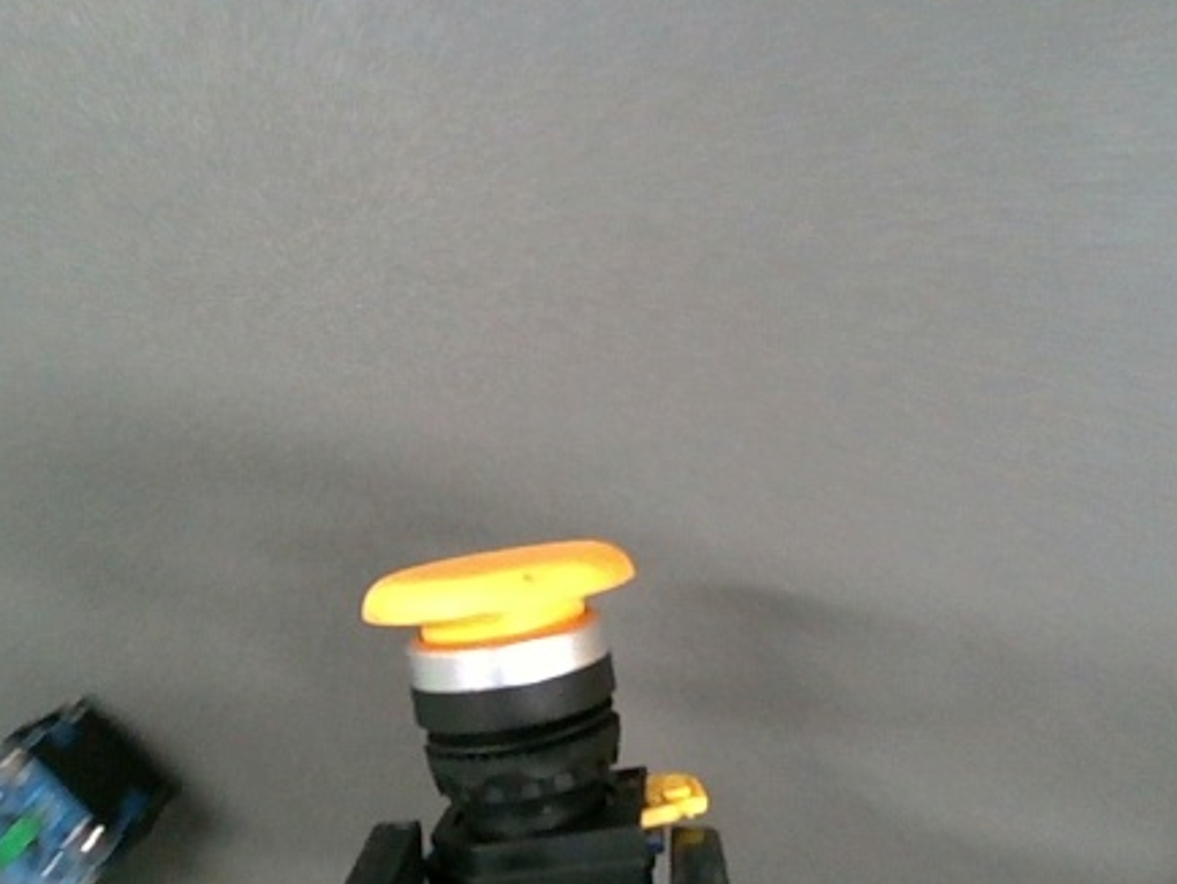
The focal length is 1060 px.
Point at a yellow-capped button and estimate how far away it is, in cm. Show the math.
Position in the image: (509, 594)
Edges: (366, 619), (631, 575)
Span in the image = √((631 - 366)² + (619 - 575)²) = 269 px
True span ≈ 3.8 cm
Depth = focal length · true span / span in the image = 1060 · 3.8 / 269 = 15.0 cm
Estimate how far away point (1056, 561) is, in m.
0.214
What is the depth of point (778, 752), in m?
0.229
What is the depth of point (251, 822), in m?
0.249
